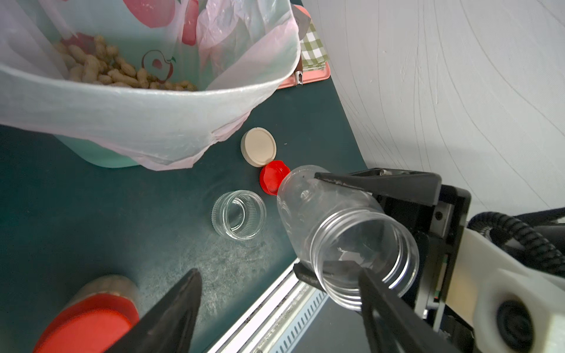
Q: If a background remover erased everything farther away than the nearer of the beige lid near <257, 141> and the jar, would the beige lid near <257, 141> survive?
A: no
Q: Would the jar need a longer hook than the beige lid near <257, 141> to pull it in to the camera?
A: no
